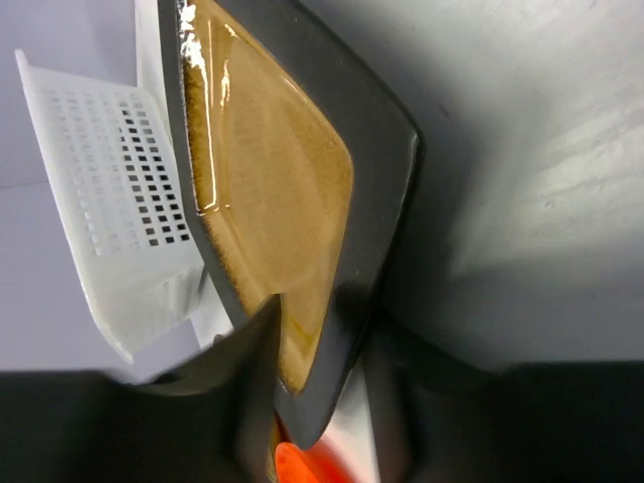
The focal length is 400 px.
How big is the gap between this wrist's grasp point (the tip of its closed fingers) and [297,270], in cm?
3.8

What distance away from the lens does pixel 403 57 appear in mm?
107

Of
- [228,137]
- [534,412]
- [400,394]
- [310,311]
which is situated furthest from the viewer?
[228,137]

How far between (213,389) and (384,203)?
54 millimetres

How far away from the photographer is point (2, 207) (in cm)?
63.2

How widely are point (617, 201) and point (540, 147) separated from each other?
0.059 feet

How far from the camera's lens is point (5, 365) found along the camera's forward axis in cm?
59.7

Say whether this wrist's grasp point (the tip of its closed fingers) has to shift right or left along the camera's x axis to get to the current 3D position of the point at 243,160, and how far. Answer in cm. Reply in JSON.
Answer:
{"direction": "left", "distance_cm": 4.2}

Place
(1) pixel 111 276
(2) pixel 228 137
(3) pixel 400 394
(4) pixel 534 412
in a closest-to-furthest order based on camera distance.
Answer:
(4) pixel 534 412 < (3) pixel 400 394 < (2) pixel 228 137 < (1) pixel 111 276

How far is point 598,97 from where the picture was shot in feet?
0.229

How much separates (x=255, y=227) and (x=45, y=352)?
1.967 feet

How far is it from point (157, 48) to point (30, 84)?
0.339ft

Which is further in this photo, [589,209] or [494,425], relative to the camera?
[589,209]

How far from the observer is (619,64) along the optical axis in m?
0.066

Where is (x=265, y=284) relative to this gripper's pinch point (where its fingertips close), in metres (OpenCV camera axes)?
(-0.033, -0.001, 0.076)

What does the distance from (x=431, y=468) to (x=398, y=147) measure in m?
0.060

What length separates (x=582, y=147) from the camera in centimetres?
7.4

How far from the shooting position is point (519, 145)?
0.278 feet

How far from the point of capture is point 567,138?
76 mm

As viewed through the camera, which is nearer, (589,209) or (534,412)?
(534,412)

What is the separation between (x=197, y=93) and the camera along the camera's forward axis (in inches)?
8.76

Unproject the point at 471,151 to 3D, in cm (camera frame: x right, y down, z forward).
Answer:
(3.5, -2.3, 9.6)

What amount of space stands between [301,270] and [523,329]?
0.102 metres

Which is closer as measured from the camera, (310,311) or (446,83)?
(446,83)

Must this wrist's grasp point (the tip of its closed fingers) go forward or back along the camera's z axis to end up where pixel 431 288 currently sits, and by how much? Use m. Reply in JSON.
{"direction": "back", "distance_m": 0.027}

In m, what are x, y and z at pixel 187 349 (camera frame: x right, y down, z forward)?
(-0.247, 0.187, 0.698)

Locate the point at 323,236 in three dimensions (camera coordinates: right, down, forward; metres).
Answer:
(-0.001, -0.003, 0.151)
